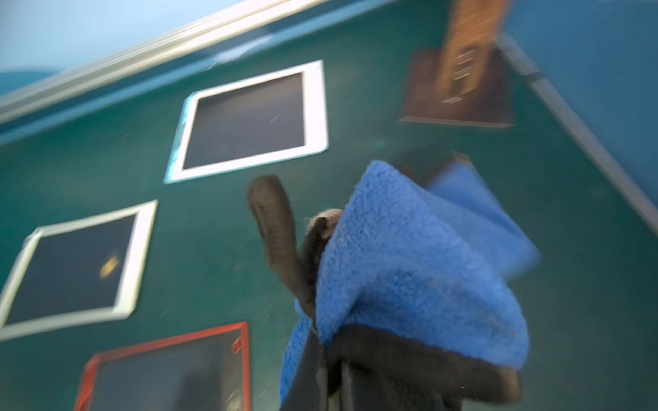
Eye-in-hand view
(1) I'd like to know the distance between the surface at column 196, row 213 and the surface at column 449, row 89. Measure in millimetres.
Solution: My estimate is 426 millimetres.
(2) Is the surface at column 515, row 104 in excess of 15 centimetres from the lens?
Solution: Yes
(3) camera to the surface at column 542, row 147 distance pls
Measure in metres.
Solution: Roughly 0.295 metres from the viewpoint.
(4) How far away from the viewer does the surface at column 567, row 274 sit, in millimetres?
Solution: It's about 237 millimetres away.
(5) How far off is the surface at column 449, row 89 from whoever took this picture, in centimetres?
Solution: The camera is 34.4 centimetres from the surface at column 449, row 89.
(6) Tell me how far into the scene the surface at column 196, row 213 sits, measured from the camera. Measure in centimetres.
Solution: Roughly 36.5 centimetres from the viewpoint.
